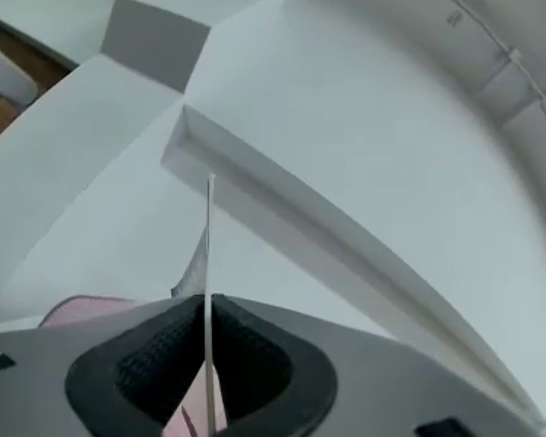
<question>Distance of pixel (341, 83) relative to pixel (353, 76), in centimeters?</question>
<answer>It's about 11.1 cm.</answer>
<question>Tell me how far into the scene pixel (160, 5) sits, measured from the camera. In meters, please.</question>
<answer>Somewhere near 0.403 m.</answer>
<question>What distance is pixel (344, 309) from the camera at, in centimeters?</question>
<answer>Looks like 73.7 cm.</answer>
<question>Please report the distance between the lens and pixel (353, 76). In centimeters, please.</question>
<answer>Approximately 84.4 cm.</answer>
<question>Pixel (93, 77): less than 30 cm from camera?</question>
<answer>no</answer>
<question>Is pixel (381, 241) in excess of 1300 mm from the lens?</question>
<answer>no</answer>
